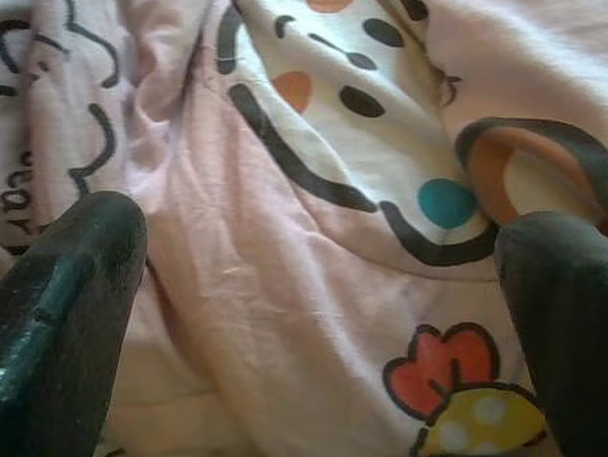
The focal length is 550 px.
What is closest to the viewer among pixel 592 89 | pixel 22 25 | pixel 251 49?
pixel 592 89

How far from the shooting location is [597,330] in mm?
74

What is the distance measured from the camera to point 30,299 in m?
0.064

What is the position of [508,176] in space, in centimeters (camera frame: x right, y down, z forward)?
(8.4, -2.2, 22.6)

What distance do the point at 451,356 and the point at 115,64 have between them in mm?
198

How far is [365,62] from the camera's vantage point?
275 mm

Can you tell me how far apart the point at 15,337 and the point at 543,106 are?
0.681 ft

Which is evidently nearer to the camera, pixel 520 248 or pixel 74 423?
pixel 74 423

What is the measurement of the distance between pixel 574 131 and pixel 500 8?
6.8 centimetres

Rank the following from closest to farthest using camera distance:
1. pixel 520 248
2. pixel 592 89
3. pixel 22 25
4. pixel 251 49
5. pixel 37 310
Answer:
pixel 37 310 < pixel 520 248 < pixel 592 89 < pixel 22 25 < pixel 251 49

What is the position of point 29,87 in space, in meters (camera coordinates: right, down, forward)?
(-0.116, -0.060, 0.221)

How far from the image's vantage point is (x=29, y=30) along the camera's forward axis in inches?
9.33

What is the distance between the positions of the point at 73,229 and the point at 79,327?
0.019 metres

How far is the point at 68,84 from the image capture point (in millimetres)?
222

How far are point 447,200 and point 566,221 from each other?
0.529 feet

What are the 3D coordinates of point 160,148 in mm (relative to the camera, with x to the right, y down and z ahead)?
(-64, -36, 237)

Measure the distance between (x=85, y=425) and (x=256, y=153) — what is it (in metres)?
0.179

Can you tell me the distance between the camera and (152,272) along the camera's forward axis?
0.776 feet

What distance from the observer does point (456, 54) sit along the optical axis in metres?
0.246

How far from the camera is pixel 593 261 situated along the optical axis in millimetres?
76

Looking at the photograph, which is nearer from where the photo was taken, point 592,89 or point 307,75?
point 592,89

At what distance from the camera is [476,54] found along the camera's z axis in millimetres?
236

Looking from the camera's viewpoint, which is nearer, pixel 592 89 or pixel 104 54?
pixel 592 89
